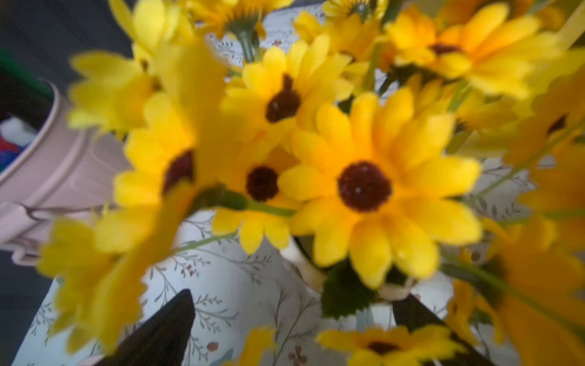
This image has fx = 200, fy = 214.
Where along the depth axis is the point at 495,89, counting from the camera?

66 mm

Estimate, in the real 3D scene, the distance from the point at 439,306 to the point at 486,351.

29 mm

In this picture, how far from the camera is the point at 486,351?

126 mm

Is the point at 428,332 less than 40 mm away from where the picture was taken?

no

